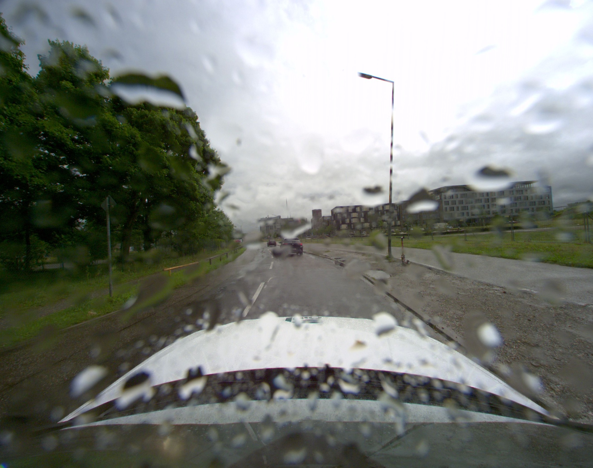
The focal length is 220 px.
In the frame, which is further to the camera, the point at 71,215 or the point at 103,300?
the point at 71,215

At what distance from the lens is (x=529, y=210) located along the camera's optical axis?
42.3 feet

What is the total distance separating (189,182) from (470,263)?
566 inches

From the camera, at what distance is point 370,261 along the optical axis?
463 inches

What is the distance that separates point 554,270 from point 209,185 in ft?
66.1

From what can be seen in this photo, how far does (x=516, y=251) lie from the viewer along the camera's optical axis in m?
9.26

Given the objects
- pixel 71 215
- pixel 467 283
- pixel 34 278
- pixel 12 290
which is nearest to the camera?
pixel 467 283

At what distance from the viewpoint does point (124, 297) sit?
637 centimetres

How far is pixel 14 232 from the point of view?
1816 centimetres

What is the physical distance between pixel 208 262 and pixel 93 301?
10198mm

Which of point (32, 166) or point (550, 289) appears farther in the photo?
point (32, 166)

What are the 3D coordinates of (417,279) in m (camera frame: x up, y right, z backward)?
(-1.42, 3.62, -6.85)

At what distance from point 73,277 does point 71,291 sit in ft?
26.3

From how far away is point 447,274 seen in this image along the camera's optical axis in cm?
713

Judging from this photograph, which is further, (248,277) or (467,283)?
(248,277)

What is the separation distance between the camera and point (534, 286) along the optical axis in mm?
4759

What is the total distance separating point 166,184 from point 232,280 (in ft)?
28.9

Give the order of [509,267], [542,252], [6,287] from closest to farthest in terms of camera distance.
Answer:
[509,267] → [542,252] → [6,287]

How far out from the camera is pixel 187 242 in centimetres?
2923

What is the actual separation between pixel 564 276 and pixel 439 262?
3.57 m

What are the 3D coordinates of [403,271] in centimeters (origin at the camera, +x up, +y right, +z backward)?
(-144, 383, -827)

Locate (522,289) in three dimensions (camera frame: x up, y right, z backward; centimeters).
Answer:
(-118, 468, -467)

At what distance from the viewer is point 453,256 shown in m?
10.1
